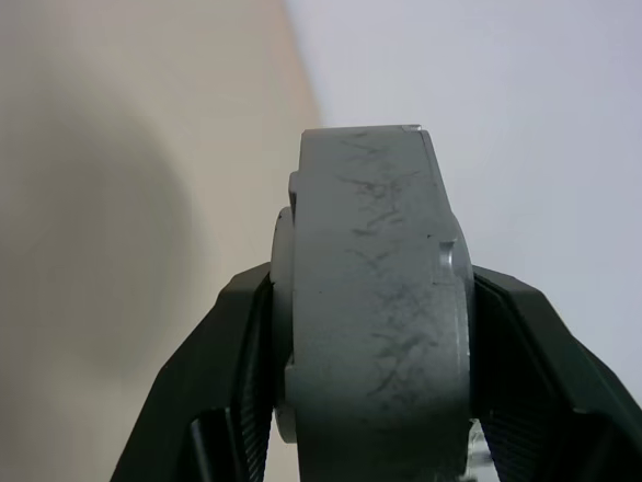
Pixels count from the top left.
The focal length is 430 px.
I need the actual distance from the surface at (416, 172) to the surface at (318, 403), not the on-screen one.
4.9 cm
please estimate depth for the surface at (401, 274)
7.2 cm
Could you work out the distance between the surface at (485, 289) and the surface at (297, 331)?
3.6 cm
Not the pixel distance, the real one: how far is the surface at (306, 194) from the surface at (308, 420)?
4.1 cm
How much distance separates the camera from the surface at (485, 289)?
8.0 cm
